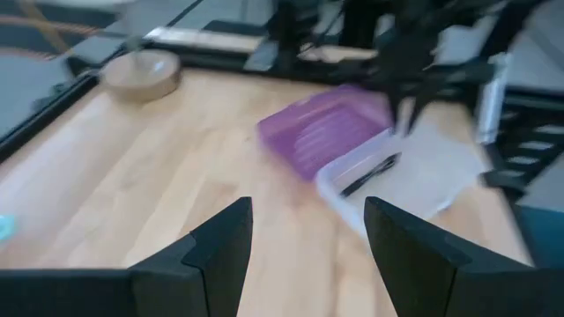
Input: How much farther forward along the gripper's axis is the black pen than the fingertips? Measure in centimeters. Format: JSON
Output: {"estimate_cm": 31.5}
Input: Is the black pen further left than the gripper is? Format: JSON
Output: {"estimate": false}
